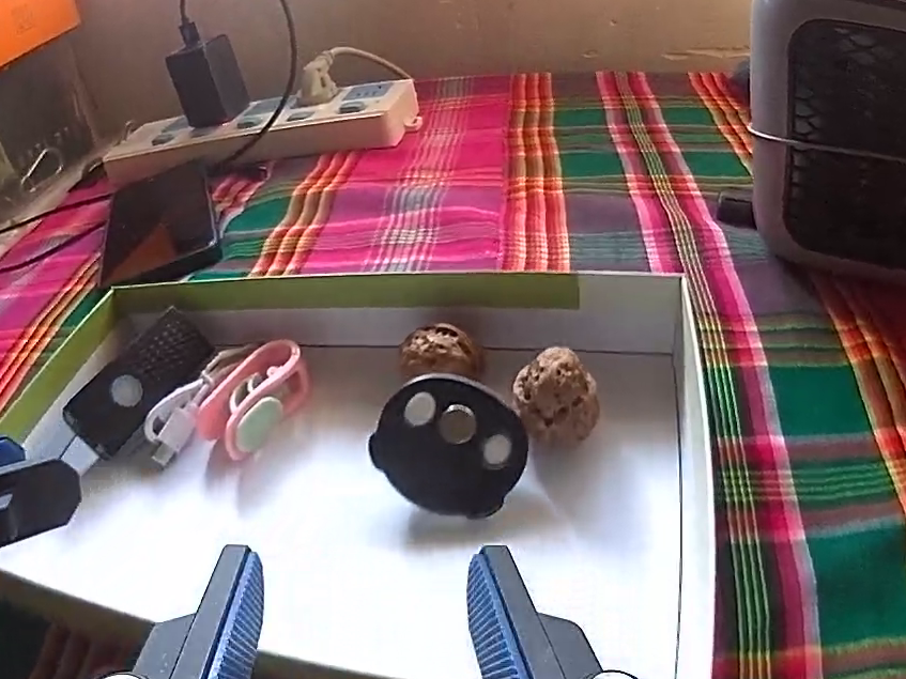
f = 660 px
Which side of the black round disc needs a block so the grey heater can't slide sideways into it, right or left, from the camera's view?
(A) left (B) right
(B)
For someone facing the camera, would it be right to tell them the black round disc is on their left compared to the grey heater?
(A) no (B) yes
(A)
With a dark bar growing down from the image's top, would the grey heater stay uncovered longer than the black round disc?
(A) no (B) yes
(A)
